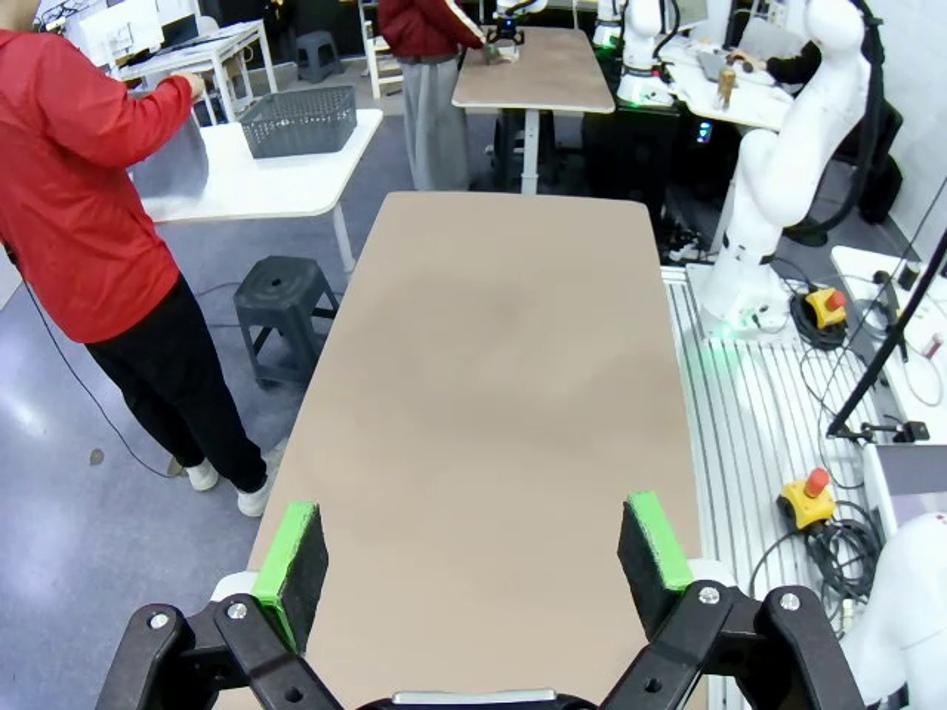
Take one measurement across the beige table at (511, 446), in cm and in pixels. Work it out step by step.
Actual size ≈ 59.7 cm
Edge pixels: (285, 453), (688, 441)
Size in the image = √((688 − 285)² + (453 − 441)²) = 403 px
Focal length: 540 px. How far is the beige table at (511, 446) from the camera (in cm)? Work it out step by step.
Depth = focal length × actual size / size in the image = 540 × 59.7 / 403 = 80.0 cm
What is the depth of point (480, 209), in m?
1.14
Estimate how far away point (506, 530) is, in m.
0.67
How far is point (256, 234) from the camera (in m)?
2.63
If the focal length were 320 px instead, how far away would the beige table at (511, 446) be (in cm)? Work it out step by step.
Depth = focal length × actual size / size in the image = 320 × 59.7 / 403 = 47.4 cm
